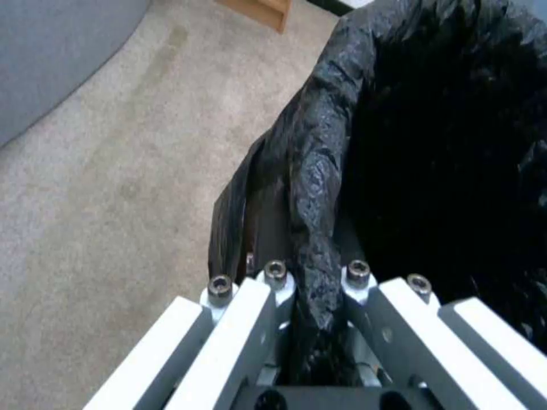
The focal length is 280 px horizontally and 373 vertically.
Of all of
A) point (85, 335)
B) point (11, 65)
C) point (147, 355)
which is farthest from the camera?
point (11, 65)

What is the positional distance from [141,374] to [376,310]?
6.5cm

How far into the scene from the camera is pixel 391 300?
0.257 ft

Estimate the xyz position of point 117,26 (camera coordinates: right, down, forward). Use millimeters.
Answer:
(-369, -314, 648)

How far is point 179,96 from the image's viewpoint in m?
0.67

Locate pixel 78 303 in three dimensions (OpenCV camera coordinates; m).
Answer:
(-0.280, 0.106, 0.393)

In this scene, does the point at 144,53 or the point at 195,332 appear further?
the point at 144,53

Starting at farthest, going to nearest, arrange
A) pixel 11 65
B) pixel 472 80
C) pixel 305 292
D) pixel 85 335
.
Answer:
1. pixel 11 65
2. pixel 85 335
3. pixel 472 80
4. pixel 305 292

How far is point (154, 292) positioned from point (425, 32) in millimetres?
427

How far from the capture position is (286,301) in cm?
9.2

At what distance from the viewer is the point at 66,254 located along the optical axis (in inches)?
16.51

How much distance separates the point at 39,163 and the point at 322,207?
1.860 ft

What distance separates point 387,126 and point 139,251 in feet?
1.37

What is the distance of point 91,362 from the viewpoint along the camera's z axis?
1.199ft

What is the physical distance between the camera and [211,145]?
0.62 metres

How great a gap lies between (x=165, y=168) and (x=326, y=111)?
0.50 meters

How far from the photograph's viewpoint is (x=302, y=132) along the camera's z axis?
0.382 feet

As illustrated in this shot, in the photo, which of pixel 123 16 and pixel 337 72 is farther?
pixel 123 16

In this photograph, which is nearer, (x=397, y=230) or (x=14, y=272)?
(x=397, y=230)

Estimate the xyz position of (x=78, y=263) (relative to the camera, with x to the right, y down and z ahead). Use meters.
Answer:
(-0.297, 0.068, 0.419)

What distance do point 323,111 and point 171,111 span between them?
58.8cm

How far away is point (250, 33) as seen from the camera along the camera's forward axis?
0.92m

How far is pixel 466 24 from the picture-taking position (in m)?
0.15
